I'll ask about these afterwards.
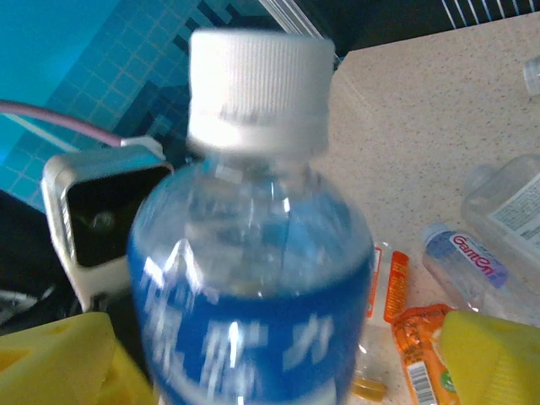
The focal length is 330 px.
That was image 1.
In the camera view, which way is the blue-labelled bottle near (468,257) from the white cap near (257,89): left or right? right
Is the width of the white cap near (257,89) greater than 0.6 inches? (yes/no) yes
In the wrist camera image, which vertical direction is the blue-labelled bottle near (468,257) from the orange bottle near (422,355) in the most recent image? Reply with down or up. up
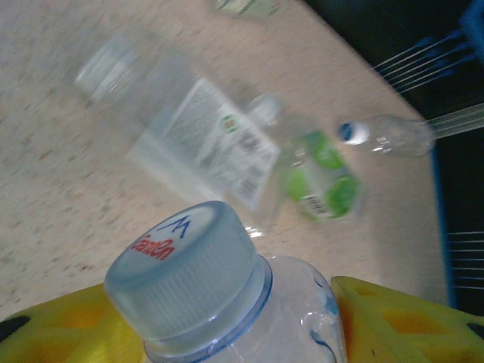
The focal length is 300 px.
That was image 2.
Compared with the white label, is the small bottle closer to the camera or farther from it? farther
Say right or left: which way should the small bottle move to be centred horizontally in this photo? left
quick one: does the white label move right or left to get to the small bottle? right
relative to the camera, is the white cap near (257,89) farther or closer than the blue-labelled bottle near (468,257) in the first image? closer
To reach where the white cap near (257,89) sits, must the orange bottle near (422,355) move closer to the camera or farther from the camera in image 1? closer
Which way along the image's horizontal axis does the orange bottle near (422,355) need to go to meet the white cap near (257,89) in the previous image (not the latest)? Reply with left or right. left
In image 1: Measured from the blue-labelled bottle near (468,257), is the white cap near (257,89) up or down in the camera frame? up
